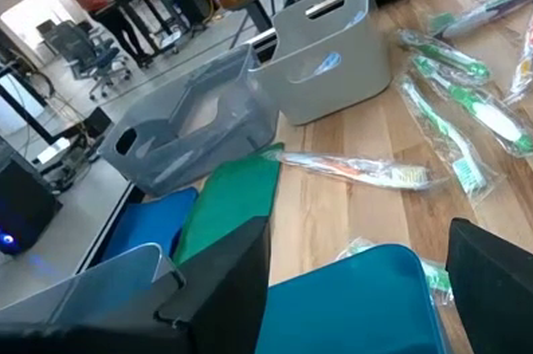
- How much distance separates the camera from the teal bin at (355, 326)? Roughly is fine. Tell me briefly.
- Depth: 9 inches.
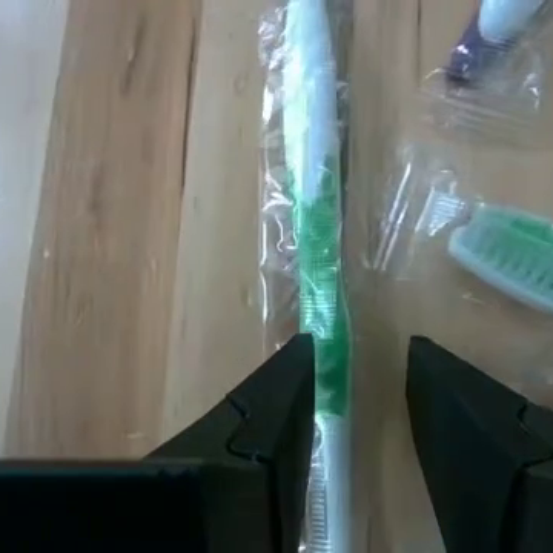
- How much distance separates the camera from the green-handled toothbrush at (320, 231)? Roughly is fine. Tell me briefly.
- Depth: 4 inches.
